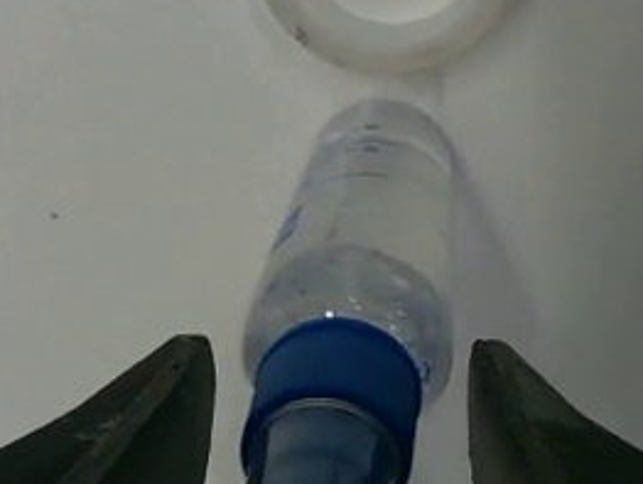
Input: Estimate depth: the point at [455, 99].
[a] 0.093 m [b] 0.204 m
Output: b
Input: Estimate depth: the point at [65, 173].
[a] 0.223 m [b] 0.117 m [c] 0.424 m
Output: a
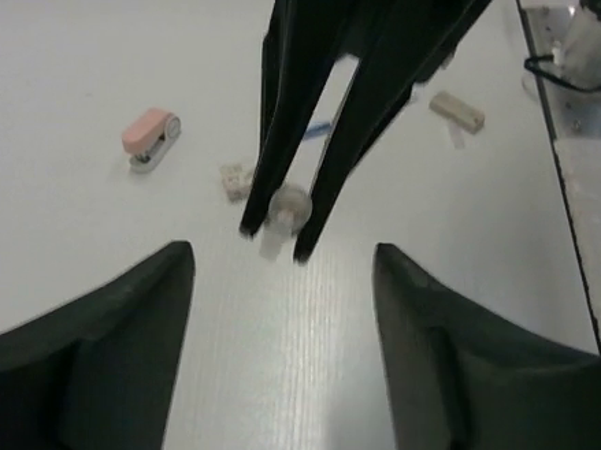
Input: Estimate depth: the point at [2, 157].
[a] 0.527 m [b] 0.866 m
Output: a
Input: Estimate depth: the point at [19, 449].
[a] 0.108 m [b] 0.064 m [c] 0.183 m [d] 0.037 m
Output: b
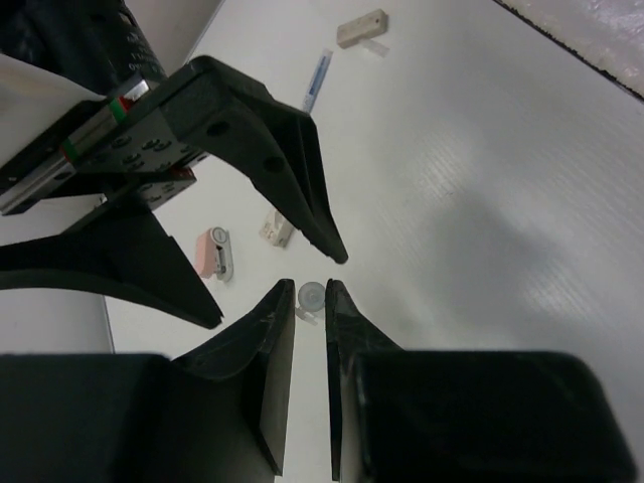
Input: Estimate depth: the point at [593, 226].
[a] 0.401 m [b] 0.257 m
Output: b
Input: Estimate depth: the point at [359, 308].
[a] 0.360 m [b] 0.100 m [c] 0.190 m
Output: a
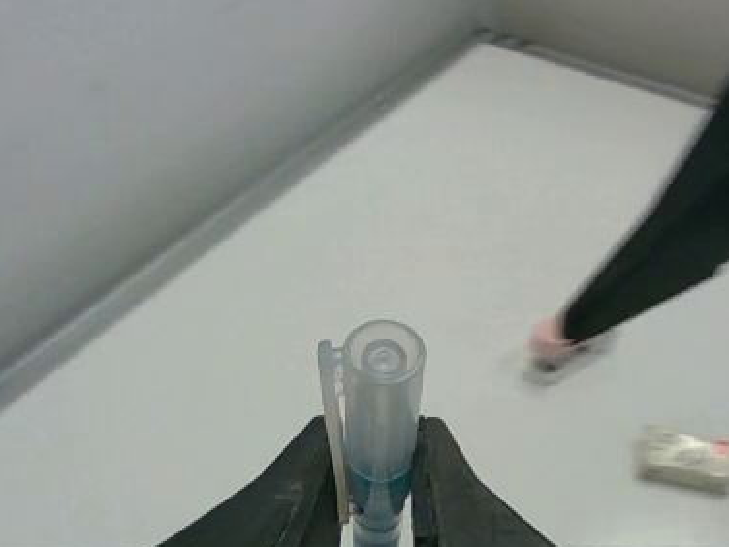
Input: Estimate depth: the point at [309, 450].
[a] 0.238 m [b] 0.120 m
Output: b
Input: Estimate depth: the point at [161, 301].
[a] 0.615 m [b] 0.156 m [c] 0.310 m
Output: a
